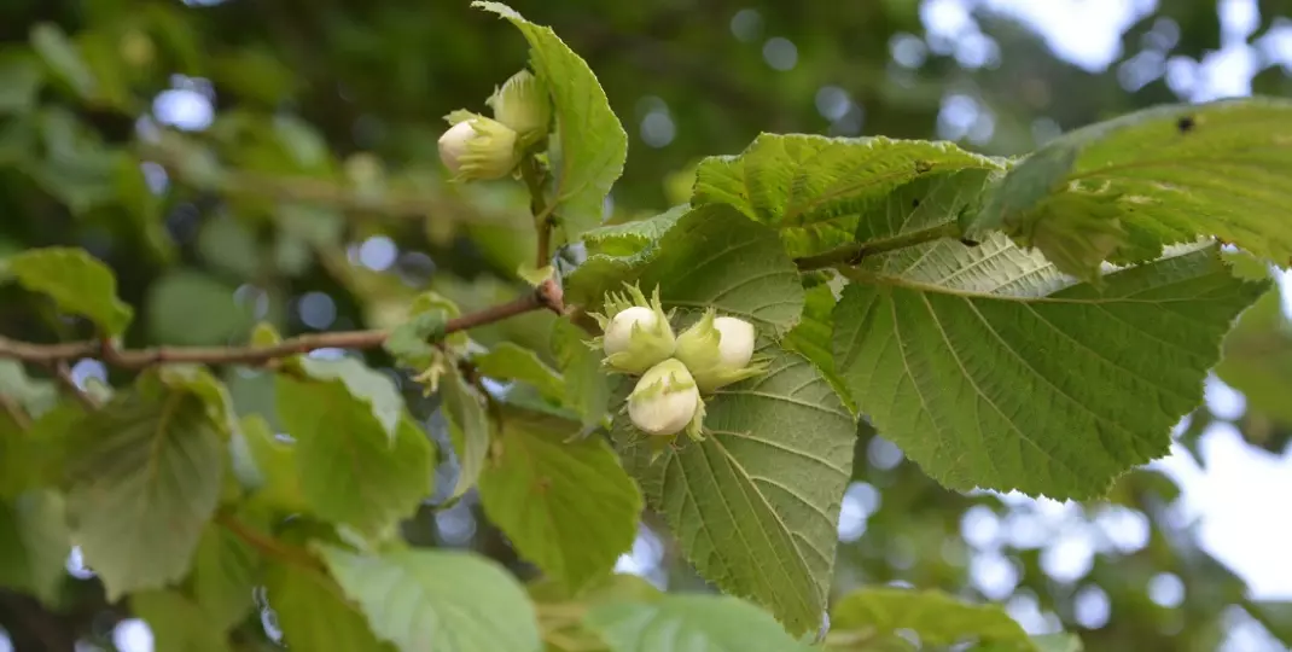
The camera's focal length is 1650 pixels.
is the unripe nut @ (x=719, y=351) over 4 cm wide
no

Distance of the unripe nut @ (x=719, y=351) from the lens? Report lengths in cm. Just the number.
37.9

How far does the unripe nut @ (x=719, y=351) sit from the green leaf @ (x=1032, y=360)? Report lengths in cm. Just the number.
7.5

